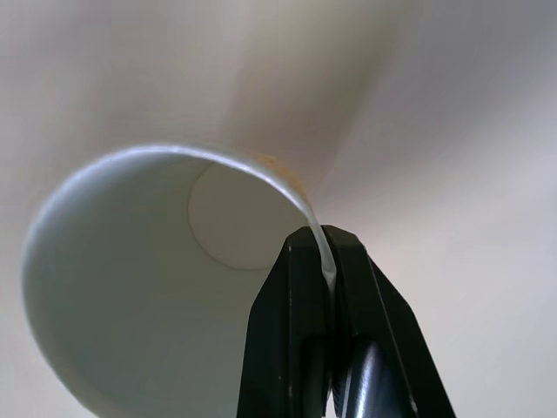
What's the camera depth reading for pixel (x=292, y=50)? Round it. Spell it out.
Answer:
seventeen centimetres
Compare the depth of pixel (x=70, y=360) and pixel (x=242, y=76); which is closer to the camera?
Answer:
pixel (x=70, y=360)
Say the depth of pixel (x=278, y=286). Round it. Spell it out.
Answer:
seven centimetres
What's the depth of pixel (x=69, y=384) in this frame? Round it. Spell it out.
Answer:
seven centimetres
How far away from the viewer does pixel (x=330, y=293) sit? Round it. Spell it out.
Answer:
seven centimetres
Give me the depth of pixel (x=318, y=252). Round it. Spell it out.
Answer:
seven centimetres
